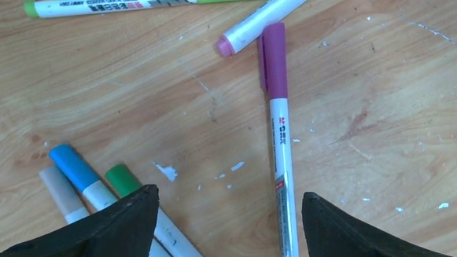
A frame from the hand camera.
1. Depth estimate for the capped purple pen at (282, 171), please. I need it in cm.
The estimated depth of the capped purple pen at (282, 171) from the camera is 17.5 cm.
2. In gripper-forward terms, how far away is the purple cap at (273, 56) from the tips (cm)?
Looking down the gripper's axis, the fingertips are behind the purple cap at (273, 56) by 7.2 cm.
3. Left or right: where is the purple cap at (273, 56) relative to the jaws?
To center on the purple cap at (273, 56), the arm must translate right.
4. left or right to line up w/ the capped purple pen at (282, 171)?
Relative to the gripper, the capped purple pen at (282, 171) is on the right.
